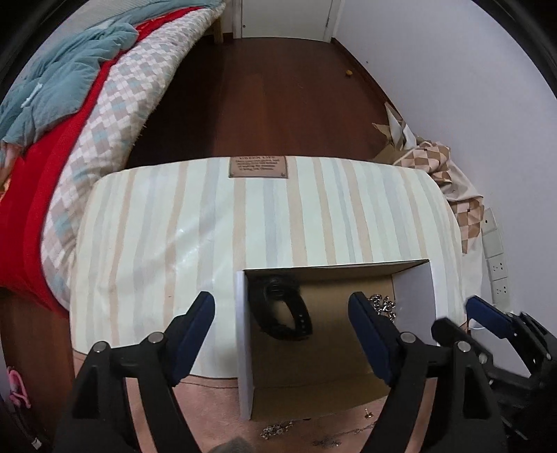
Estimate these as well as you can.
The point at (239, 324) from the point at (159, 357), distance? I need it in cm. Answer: That's roughly 8.0 cm.
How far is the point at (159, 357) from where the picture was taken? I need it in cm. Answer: About 6.0 cm from the camera.
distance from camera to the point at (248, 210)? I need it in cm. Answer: Approximately 23.9 cm.
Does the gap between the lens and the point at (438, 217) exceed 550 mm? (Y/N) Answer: N
